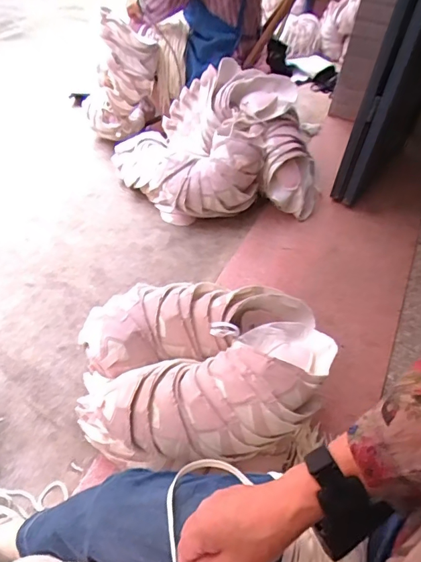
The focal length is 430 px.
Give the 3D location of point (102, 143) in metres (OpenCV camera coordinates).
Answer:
(-0.457, -0.585, 1.829)

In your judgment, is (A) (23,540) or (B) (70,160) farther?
(B) (70,160)

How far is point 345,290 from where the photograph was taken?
127.2 cm

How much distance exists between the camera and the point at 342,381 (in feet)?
3.468

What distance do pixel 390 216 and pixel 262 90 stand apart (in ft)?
2.067

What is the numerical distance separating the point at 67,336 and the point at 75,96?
1.456 m

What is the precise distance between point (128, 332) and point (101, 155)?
1.264 metres

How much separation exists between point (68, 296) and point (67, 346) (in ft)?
0.609

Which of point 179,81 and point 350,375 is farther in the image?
point 179,81

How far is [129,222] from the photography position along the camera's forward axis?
1.466 metres

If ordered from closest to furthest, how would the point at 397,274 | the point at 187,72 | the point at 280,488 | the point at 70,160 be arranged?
the point at 280,488 < the point at 397,274 < the point at 187,72 < the point at 70,160

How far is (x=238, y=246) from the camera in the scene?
137.8cm

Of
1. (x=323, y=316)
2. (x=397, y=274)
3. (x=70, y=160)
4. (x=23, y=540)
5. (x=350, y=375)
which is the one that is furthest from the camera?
(x=70, y=160)

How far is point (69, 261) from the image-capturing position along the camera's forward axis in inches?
52.34

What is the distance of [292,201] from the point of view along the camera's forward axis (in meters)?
1.478

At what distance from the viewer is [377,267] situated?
1.356 m

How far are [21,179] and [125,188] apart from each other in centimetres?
45.8

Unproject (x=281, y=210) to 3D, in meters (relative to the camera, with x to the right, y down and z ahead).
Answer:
(0.247, -0.242, 1.492)

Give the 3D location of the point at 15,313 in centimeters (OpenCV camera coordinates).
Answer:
(-53.5, 8.9, 118.5)

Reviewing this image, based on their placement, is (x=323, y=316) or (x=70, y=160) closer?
(x=323, y=316)

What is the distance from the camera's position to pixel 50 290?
1.241 metres

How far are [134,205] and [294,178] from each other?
57.2cm

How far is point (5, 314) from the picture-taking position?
118.0 centimetres
